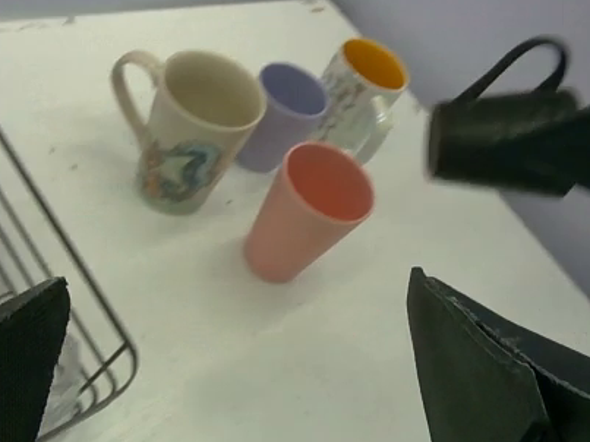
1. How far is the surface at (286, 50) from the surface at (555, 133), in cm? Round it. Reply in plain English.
The vector from the surface at (286, 50) to the surface at (555, 133) has a length of 54 centimetres.
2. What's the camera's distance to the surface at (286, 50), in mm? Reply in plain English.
In camera coordinates, the surface at (286, 50) has a depth of 801 millimetres.
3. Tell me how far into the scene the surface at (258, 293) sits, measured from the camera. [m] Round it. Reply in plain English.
The surface at (258, 293) has a depth from the camera of 0.55 metres.
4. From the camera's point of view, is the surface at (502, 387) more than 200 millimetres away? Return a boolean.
False
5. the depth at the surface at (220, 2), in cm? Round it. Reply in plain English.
Along the camera's viewing axis, the surface at (220, 2) is 85 centimetres out.
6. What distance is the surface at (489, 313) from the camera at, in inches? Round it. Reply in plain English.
In this image, the depth of the surface at (489, 313) is roughly 5 inches.
